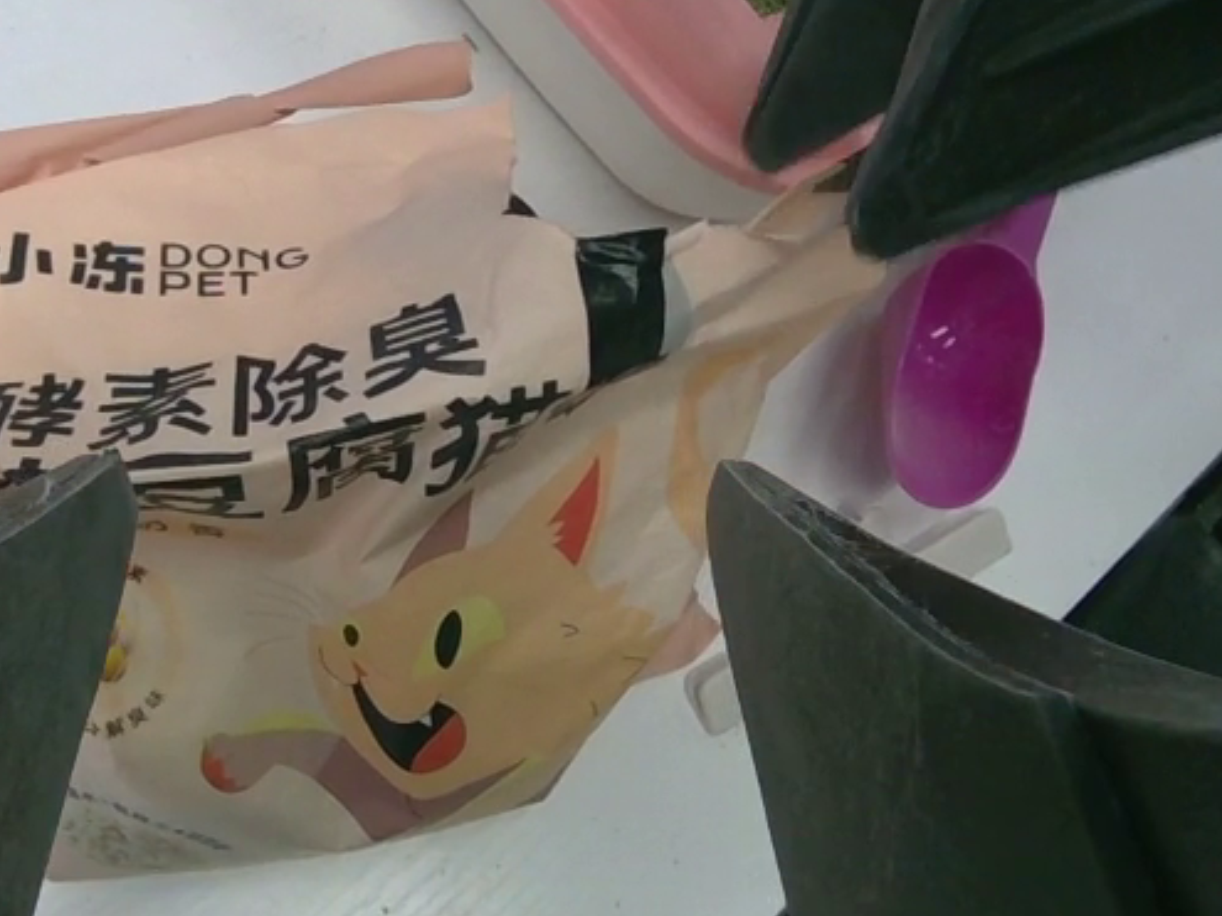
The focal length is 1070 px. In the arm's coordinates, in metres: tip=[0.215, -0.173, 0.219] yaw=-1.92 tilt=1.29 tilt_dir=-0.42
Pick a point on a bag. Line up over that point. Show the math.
Bag: at (415, 393)
Where the gripper would land: (357, 568)
Error right in the image ≈ 0.005 m
Error up in the image ≈ 0.025 m
Image right, in the arm's axes = (cos(yaw), sin(yaw)) = (cos(-1.92), sin(-1.92)) = (-0.342, -0.940)
Image up, in the arm's axes = (-sin(yaw), cos(yaw)) = (0.940, -0.342)
Move = error right × image right + error up × image up = 0.005 × (-0.342, -0.940) + 0.025 × (0.940, -0.342) = (0.022, -0.013) m
Target = tip + move = (0.215, -0.173) + (0.022, -0.013) = (0.237, -0.186) m
Distance to move = √(0.022² + (-0.013)²) = 0.026 m
Lined up before the move (within 0.02 m)? 0.026 ≥ 0.02, so no
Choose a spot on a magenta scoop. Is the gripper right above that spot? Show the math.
Magenta scoop: at (961, 329)
Where the gripper would land: (357, 568)
Error right in the image ≈ 0.254 m
Error up in the image ≈ 0.132 m
Image right, in the arm's axes = (cos(yaw), sin(yaw)) = (cos(-1.92), sin(-1.92)) = (-0.342, -0.940)
Image up, in the arm's axes = (-sin(yaw), cos(yaw)) = (0.940, -0.342)
Move = error right × image right + error up × image up = 0.254 × (-0.342, -0.940) + 0.132 × (0.940, -0.342) = (0.037, -0.284) m
Target = tip + move = (0.215, -0.173) + (0.037, -0.284) = (0.252, -0.457) m
Distance to move = √(0.037² + (-0.284)²) = 0.286 m
Lined up (within 0.02 m)? 0.286 ≥ 0.02, so no
